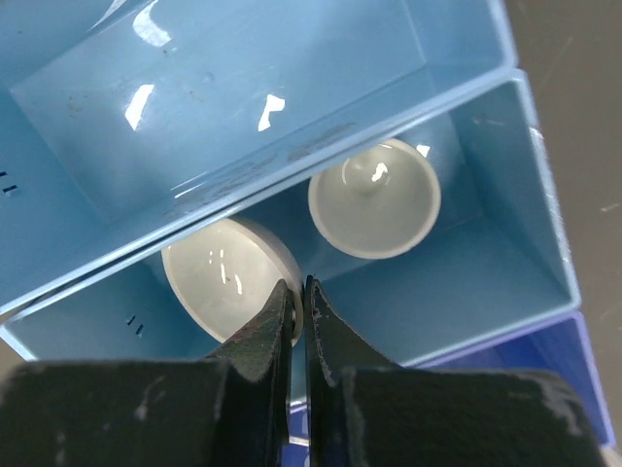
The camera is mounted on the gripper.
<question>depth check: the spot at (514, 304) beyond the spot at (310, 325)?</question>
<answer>yes</answer>
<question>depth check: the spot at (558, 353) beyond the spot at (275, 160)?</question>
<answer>yes</answer>
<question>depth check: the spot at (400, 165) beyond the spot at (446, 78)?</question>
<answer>yes</answer>
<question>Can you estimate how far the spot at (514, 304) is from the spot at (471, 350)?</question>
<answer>2.1 cm</answer>
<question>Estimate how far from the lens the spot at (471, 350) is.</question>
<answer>12.1 cm</answer>
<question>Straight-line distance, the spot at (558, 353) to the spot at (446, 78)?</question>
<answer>12.1 cm</answer>
